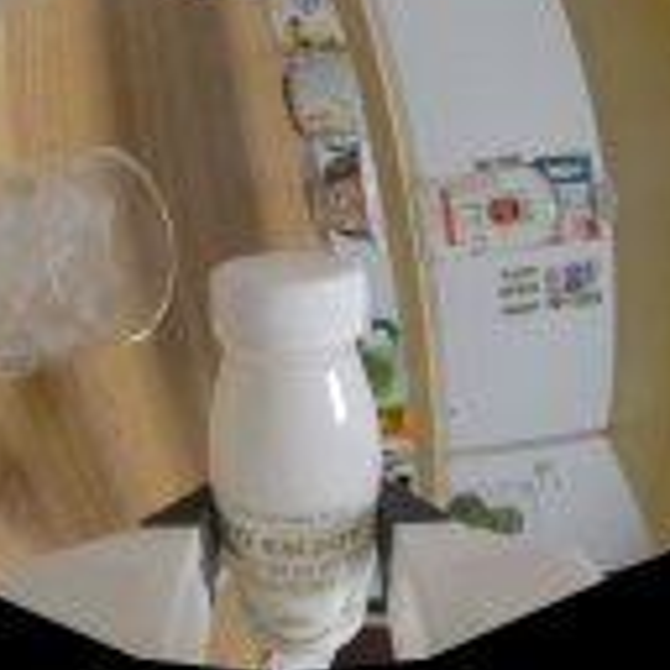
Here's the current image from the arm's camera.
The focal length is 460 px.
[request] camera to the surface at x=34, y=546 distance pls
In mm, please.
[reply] It's 155 millimetres away.
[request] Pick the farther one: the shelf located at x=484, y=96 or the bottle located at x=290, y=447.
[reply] I'd go with the shelf.
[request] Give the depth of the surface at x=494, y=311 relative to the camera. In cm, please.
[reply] Estimated at 201.2 centimetres.
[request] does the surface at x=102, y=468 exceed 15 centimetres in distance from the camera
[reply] yes
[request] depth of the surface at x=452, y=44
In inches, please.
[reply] Around 65.1 inches.
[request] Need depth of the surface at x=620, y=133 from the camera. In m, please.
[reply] Close to 0.257 metres.
